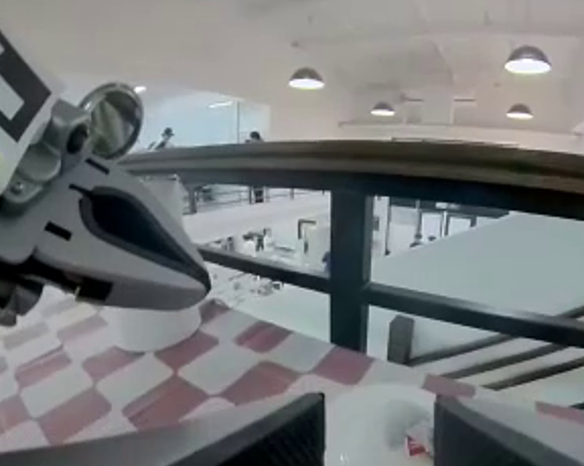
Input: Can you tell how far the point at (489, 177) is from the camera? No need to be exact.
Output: 12 inches
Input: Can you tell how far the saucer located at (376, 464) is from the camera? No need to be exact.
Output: 9 inches
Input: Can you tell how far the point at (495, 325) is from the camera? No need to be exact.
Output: 13 inches
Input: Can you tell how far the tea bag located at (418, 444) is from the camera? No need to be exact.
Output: 9 inches
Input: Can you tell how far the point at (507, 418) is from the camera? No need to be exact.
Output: 2 inches
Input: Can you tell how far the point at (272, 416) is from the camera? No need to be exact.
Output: 3 inches
